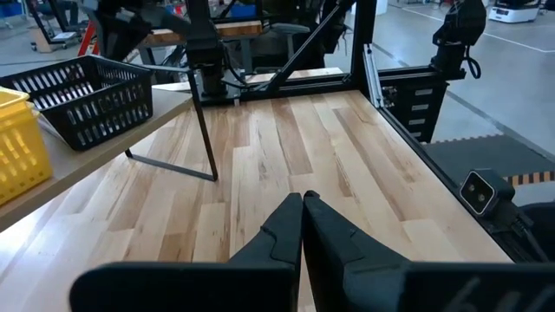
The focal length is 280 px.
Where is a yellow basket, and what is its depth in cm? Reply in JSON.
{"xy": [26, 170], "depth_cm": 21.8}
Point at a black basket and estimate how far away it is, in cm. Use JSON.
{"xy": [88, 98], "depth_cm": 26.2}
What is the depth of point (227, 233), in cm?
36.8
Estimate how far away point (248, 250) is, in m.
0.06
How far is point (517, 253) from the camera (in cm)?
31.5
